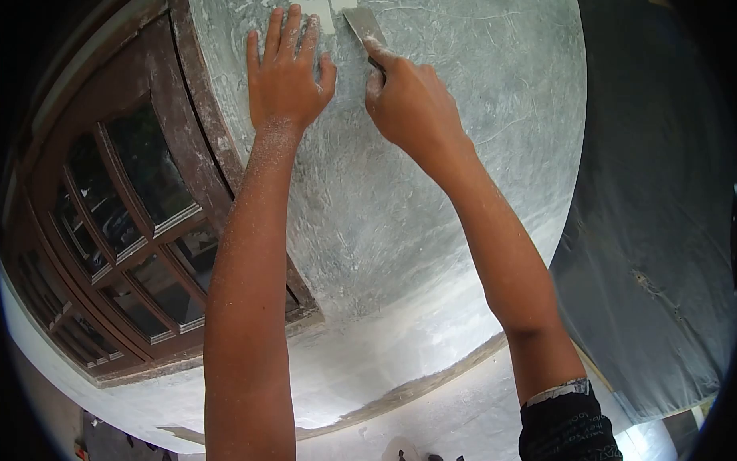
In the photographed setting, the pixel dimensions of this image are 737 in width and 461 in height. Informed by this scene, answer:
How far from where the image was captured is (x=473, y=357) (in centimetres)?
114.8

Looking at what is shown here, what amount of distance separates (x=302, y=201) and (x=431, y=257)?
30.1cm

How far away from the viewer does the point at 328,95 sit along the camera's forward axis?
0.255 meters

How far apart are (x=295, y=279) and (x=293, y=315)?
0.111m

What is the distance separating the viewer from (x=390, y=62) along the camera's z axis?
0.186 meters

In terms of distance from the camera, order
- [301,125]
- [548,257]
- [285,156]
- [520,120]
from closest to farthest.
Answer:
[285,156] → [301,125] → [520,120] → [548,257]

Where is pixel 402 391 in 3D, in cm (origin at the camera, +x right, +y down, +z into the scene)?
(16.7, 79.5, 102.1)

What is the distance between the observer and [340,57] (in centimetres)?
25.5

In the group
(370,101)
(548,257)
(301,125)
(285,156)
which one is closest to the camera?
(370,101)

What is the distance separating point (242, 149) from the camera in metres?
0.273

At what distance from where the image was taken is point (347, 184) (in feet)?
1.173

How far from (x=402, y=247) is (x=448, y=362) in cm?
86.8

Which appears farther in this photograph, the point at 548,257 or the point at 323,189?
the point at 548,257

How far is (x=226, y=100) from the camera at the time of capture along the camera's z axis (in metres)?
0.232

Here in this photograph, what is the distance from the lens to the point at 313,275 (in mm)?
425

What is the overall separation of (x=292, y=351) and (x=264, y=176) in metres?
0.467

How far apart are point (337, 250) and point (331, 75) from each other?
27.3 centimetres

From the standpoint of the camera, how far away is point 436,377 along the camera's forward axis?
1077 millimetres

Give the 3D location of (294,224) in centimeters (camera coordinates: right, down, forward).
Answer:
(-11.2, -1.0, 35.9)

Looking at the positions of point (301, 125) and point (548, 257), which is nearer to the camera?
point (301, 125)

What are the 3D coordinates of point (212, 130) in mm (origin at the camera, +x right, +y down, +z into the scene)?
(-214, -138, 267)

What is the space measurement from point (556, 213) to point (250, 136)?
883 mm

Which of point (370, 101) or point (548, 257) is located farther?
point (548, 257)
